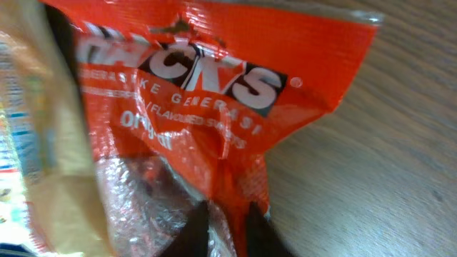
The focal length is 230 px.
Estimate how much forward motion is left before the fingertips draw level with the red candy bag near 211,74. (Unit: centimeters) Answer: around 2.9 centimeters
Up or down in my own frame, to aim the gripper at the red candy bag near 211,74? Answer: up
